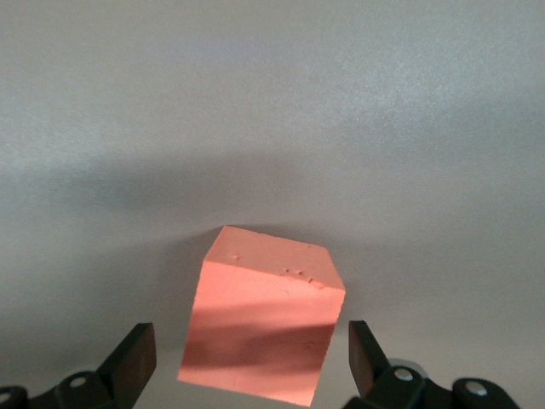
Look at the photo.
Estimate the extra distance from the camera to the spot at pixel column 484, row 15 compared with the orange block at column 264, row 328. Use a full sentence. The camera's distance to the spot at pixel column 484, row 15 is greater than its distance to the orange block at column 264, row 328 by 2.9 centimeters.
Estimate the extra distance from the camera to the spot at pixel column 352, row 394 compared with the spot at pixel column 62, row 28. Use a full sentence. The camera's distance to the spot at pixel column 352, row 394 is greater than its distance to the spot at pixel column 62, row 28 by 4.5 centimeters.
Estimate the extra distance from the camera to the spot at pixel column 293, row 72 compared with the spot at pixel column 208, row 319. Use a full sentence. The camera's distance to the spot at pixel column 293, row 72 is greater than its distance to the spot at pixel column 208, row 319 by 3.5 centimeters.
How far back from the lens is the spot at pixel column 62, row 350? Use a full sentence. From the viewpoint of this photo, the spot at pixel column 62, row 350 is 20.5 centimeters away.
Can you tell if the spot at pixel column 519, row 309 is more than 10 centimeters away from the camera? Yep
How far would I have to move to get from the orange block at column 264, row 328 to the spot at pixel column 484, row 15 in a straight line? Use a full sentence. Measured in 3D, the distance from the orange block at column 264, row 328 to the spot at pixel column 484, row 15 is 19.3 centimeters.
